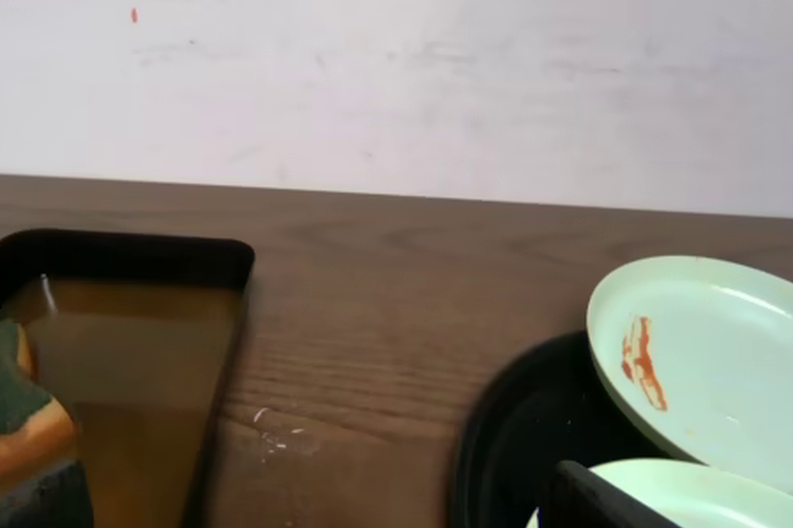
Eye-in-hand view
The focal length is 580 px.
What is the current distance between the fingertips and the tray at (525, 431)?
[A] 26.5 cm
[B] 15.6 cm
[C] 9.2 cm
A
With respect to the gripper, is the back mint plate at (746, 368) located on the left or on the right?
[A] left
[B] right
B
how far forward along the gripper's axis is the back mint plate at (746, 368) relative to the finger tips
[A] 12.2 cm
[B] 22.7 cm
B
